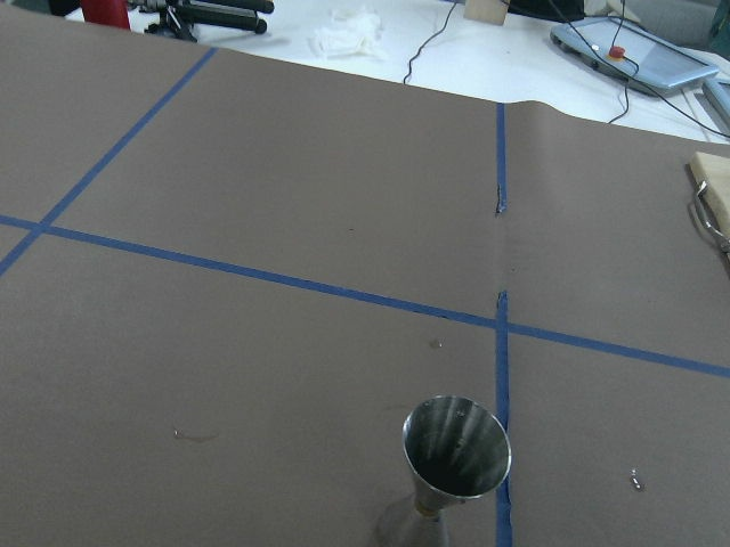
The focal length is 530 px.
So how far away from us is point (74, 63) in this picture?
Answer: approximately 0.666 meters
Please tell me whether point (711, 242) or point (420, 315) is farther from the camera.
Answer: point (711, 242)
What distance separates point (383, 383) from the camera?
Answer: approximately 0.386 meters
